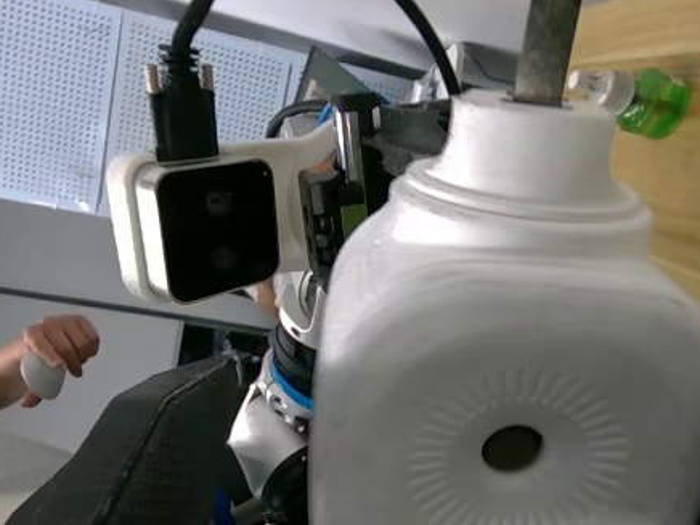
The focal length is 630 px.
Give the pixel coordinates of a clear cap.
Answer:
(601, 87)

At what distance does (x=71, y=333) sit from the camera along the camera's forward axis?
0.909 m

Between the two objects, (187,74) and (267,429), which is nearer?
(187,74)

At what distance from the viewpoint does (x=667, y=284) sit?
75 millimetres

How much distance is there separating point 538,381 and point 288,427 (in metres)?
0.334

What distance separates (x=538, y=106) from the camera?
0.079 meters

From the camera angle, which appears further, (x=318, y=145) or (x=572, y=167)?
(x=318, y=145)

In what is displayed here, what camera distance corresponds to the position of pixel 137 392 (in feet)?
0.275

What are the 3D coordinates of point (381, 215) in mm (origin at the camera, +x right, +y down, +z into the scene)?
(5, -7, 92)

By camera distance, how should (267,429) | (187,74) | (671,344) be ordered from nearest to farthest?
1. (671,344)
2. (187,74)
3. (267,429)

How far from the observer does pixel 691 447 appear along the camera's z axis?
3.04 inches

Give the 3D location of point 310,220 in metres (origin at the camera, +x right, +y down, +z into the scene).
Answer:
(-0.013, -0.014, 0.218)

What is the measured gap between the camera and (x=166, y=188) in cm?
19.5

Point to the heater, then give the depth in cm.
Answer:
(514, 421), 7.8 cm

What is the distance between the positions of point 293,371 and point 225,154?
180mm

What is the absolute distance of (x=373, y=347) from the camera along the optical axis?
2.95 inches

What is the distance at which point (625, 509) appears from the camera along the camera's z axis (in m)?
0.082

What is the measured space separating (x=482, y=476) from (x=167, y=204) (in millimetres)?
143

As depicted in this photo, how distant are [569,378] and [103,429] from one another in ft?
0.185
